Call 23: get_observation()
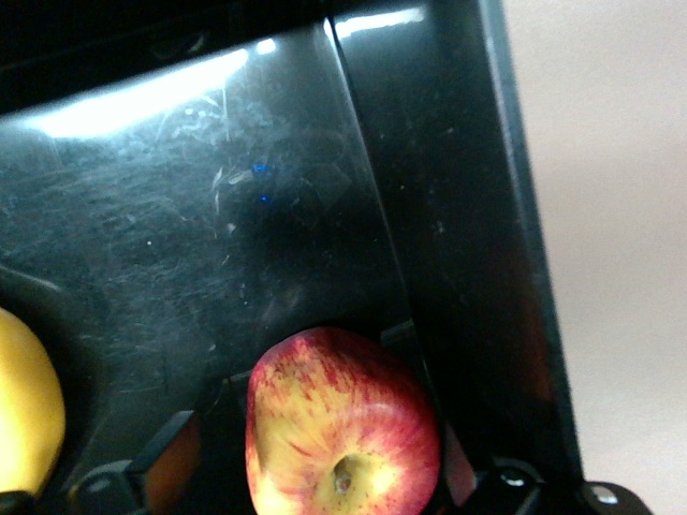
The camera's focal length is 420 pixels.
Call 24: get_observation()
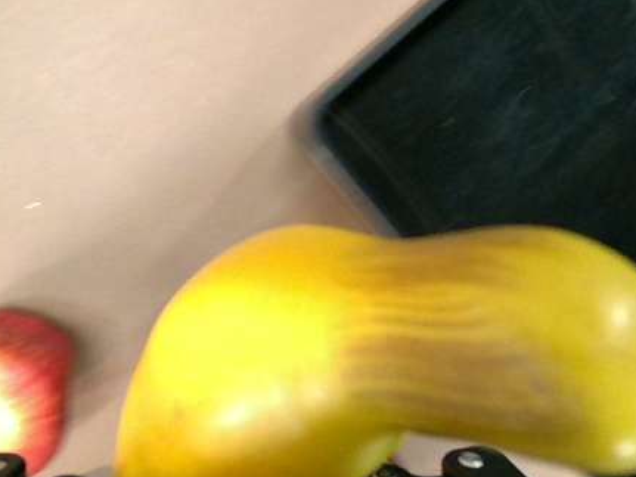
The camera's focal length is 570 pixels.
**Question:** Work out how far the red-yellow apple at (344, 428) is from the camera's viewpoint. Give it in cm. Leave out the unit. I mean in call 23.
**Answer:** 12.5

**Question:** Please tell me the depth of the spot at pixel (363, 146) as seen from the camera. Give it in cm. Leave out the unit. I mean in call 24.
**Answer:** 29.9

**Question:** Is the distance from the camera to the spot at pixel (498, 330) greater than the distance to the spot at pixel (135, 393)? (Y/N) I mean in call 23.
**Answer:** N.

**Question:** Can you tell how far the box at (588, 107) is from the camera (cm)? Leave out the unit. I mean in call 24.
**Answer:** 32.4

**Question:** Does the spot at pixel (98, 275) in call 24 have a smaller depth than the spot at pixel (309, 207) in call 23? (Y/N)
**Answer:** N.

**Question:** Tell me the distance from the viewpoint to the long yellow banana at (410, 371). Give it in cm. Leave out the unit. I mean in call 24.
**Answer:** 10.6

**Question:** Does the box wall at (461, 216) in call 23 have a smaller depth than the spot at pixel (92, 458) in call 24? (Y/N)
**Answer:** Y.

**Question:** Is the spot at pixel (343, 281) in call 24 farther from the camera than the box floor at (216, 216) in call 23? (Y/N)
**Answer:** N.

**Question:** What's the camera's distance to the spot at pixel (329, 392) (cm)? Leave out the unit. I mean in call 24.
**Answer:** 10.8

